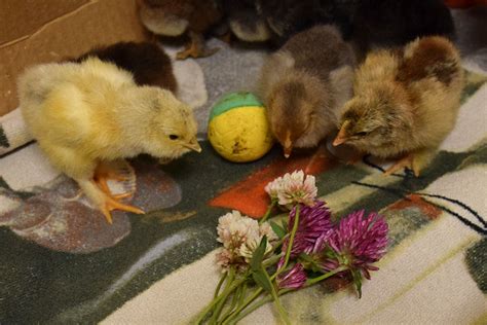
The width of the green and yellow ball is 0.039 m.
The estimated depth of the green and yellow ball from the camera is 0.486 m.
